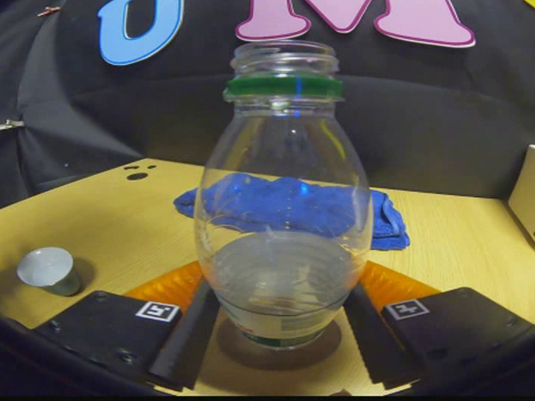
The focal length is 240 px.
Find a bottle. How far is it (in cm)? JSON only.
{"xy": [282, 211], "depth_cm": 7.2}
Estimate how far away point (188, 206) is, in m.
0.367
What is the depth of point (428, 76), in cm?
30.5
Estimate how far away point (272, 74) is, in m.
0.068
